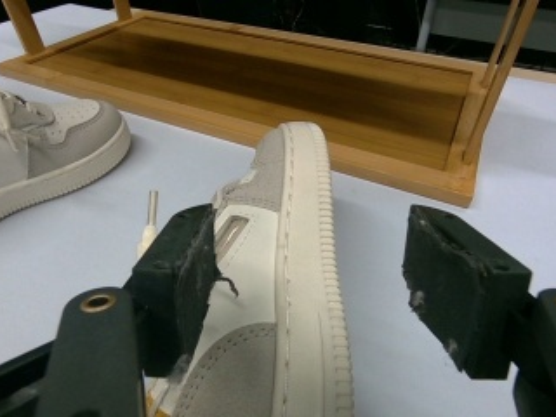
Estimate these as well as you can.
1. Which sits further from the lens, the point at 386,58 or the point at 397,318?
the point at 386,58
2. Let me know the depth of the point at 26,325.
about 0.179 metres
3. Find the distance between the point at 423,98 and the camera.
about 0.340 metres
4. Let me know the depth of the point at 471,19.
about 1.581 metres
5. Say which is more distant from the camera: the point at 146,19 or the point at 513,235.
the point at 146,19
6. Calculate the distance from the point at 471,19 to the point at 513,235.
about 1.722 metres
